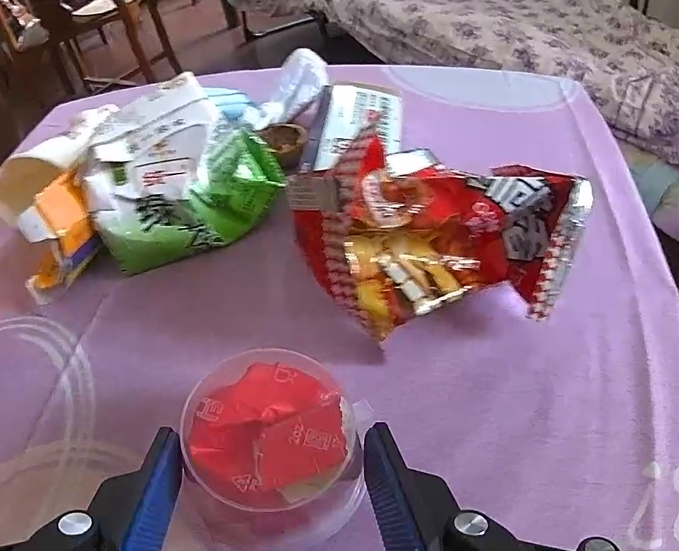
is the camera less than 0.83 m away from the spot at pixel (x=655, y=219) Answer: yes
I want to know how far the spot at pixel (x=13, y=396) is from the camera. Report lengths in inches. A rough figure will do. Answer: about 6 in
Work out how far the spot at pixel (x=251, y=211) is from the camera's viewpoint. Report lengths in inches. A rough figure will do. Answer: about 8 in
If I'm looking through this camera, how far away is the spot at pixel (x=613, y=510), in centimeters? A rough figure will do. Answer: about 12 cm
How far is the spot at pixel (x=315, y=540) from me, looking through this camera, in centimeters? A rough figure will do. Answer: about 12 cm
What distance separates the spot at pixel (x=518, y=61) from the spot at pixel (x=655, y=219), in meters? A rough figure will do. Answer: about 0.34 m
